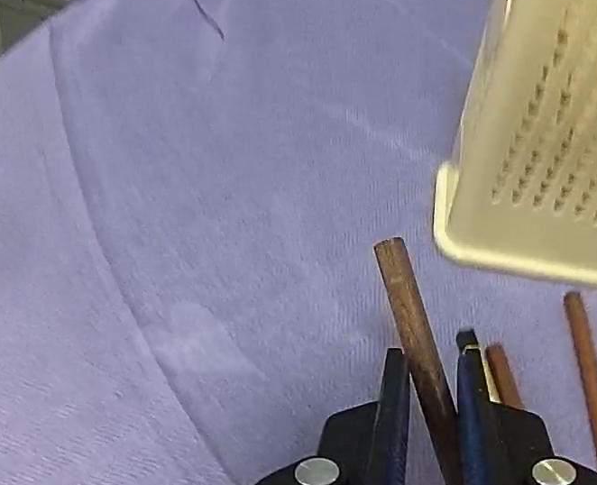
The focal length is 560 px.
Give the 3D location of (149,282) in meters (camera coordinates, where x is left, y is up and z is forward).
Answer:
(0.060, -0.016, 0.214)

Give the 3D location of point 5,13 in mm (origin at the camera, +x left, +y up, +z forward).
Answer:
(529, 374, 808)

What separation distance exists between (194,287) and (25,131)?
0.141m

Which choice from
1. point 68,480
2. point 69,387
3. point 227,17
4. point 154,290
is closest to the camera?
point 68,480

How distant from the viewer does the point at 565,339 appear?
0.668ft

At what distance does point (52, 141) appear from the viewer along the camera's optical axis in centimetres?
26.4

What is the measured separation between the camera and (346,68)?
31.6 cm

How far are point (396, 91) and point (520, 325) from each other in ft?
0.519

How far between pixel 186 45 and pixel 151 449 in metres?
0.240

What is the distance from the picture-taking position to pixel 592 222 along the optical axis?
7.85 inches

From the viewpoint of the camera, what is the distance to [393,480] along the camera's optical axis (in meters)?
0.081

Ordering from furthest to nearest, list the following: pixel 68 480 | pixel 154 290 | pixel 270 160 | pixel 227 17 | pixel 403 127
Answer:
pixel 227 17 → pixel 403 127 → pixel 270 160 → pixel 154 290 → pixel 68 480

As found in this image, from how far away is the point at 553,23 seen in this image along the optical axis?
142mm

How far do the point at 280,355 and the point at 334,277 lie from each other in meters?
0.041

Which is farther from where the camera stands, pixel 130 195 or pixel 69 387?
pixel 130 195

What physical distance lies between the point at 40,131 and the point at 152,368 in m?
0.154

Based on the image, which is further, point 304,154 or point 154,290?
point 304,154

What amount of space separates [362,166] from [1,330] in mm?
179

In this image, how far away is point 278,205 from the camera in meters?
0.244

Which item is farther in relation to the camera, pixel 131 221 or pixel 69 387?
pixel 131 221

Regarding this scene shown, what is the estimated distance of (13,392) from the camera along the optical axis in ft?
0.590

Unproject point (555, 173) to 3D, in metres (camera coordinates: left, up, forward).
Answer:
(-0.094, 0.026, 0.187)

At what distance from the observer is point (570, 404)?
0.184m
